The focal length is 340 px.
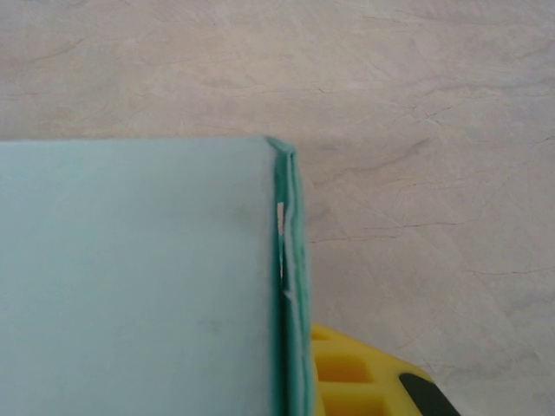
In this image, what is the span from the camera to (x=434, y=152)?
24.8 cm

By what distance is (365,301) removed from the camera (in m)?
0.202

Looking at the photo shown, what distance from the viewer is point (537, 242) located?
21.0 cm

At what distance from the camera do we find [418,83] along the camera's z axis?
0.282m

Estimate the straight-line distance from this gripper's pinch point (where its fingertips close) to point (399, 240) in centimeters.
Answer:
14.9

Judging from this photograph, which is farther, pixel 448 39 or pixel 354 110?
pixel 448 39

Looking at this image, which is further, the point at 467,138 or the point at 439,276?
the point at 467,138

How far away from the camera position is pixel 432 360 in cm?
18.3

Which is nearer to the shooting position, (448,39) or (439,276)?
(439,276)

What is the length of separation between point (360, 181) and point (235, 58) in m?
0.172

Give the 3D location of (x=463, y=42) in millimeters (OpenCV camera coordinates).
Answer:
(169, -148, 301)

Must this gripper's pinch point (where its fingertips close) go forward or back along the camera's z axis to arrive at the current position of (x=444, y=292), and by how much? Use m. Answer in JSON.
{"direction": "forward", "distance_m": 0.107}

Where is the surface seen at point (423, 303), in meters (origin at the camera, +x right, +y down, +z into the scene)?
(0.088, 0.055, 0.198)

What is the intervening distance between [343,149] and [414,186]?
0.058 m

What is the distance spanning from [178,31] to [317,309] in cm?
30.4

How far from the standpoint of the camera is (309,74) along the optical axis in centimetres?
29.7

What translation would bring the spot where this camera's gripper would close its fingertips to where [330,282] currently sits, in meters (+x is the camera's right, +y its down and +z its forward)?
(0.034, 0.010, 0.116)

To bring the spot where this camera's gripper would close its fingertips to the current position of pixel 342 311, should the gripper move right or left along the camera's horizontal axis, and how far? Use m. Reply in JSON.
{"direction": "right", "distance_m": 0.039}

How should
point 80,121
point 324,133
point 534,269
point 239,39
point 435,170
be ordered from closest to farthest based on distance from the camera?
point 534,269
point 435,170
point 324,133
point 80,121
point 239,39

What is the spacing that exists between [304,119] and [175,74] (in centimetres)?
13.2

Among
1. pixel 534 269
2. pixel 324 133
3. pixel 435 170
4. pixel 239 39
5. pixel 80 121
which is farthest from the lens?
pixel 239 39

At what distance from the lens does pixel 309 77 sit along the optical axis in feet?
0.970

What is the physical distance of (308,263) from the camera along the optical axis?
20.9 centimetres

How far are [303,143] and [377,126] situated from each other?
59mm

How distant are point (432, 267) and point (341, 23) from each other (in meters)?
0.249

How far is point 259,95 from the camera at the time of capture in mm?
290

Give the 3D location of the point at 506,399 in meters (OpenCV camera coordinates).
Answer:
(0.119, 0.097, 0.172)
